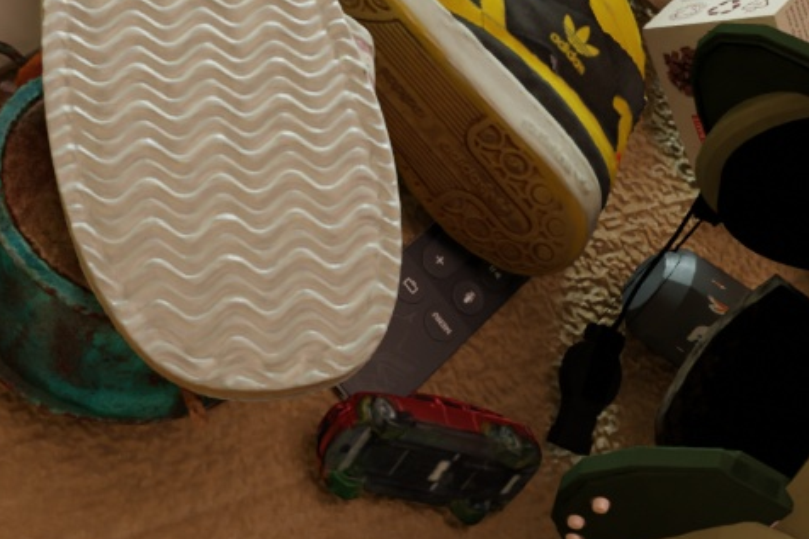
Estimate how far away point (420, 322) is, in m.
0.638
